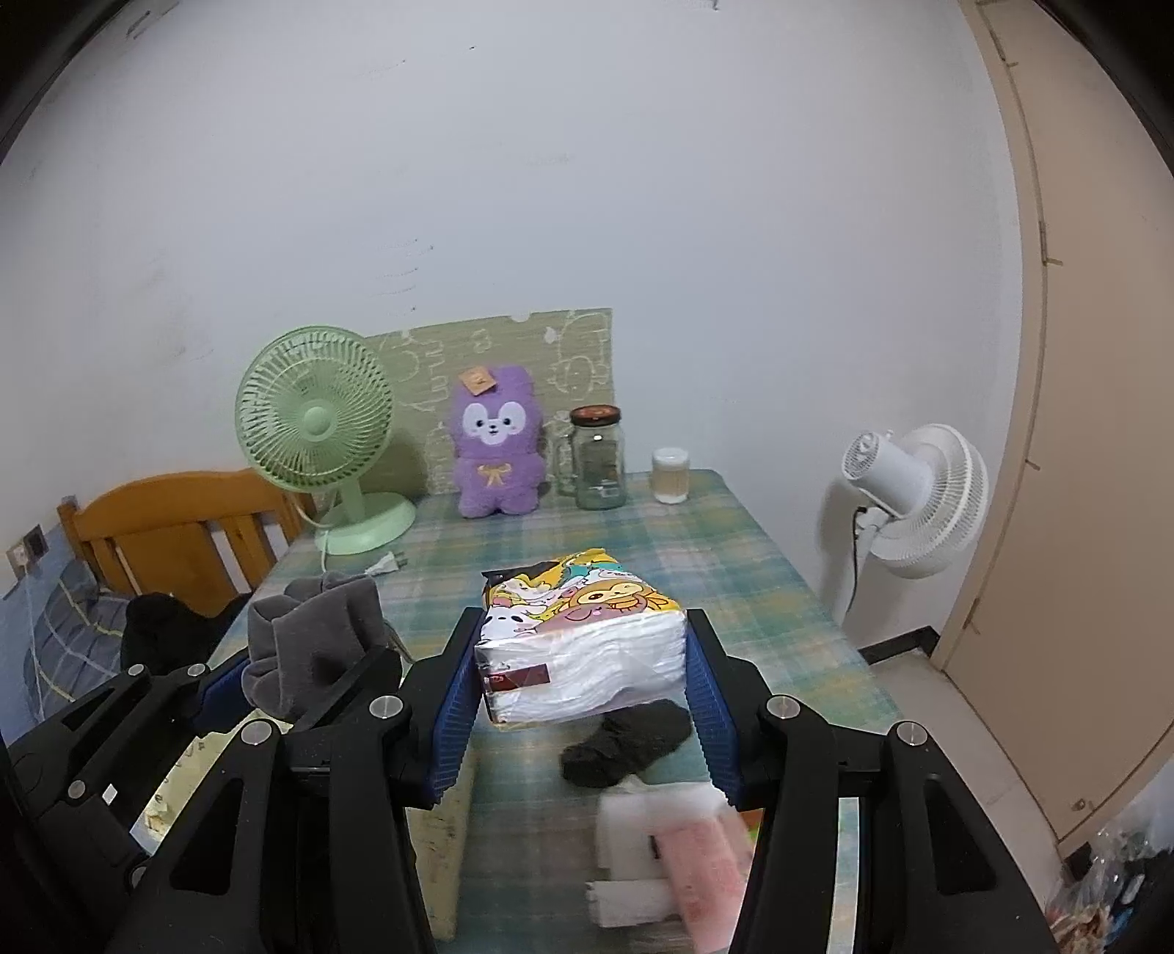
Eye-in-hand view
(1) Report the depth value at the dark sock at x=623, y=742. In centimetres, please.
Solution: 27.7
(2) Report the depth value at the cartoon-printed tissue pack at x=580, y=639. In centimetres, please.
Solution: 10.2
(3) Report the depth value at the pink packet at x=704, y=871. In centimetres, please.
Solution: 18.9
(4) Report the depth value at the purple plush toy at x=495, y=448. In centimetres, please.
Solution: 63.2
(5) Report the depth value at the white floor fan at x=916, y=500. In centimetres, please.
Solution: 62.3
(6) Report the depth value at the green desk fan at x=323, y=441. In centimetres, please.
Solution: 48.5
